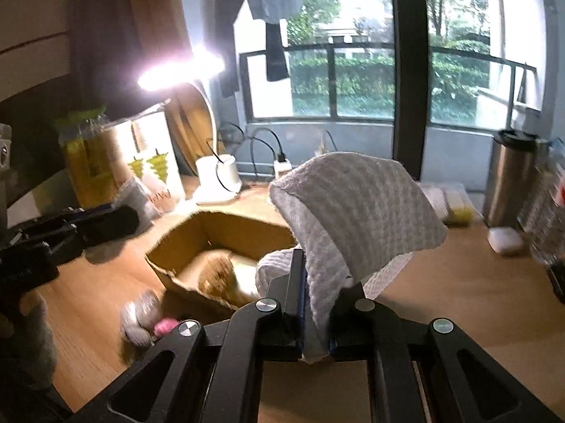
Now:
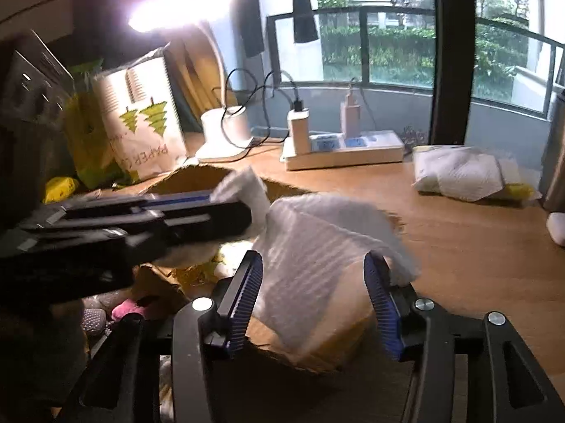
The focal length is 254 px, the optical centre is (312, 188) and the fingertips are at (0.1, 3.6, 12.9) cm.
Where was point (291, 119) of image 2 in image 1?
[278, 170]
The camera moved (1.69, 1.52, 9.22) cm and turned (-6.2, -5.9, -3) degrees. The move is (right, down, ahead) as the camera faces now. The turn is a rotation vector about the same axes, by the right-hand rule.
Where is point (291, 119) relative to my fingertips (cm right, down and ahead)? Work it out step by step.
In image 1: (278, 170)
Lens distortion: too large to triangulate
Depth by eye ≈ 35.1 cm
Right of the camera ≈ -3.0 cm
Down from the camera ≈ -9.9 cm
From the fingertips = (right, down, depth) - fingertips = (-3.0, -9.9, 35.1) - (0.1, 3.6, 12.9) = (-3.1, -13.5, 22.2) cm
Would the fingertips close on that exact spot? no
